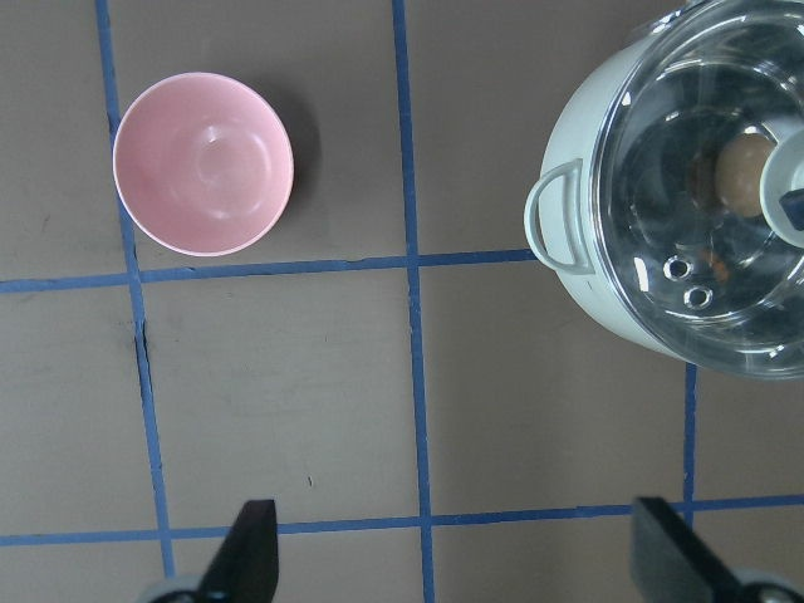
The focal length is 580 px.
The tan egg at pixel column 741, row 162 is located 37.3 cm from the end effector's fingertips.
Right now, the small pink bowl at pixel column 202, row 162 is 39.9 cm from the gripper tips.
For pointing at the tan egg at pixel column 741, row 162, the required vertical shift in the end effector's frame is up.
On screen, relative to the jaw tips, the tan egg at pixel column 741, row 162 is higher.
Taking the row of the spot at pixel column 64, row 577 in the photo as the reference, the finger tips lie above it.
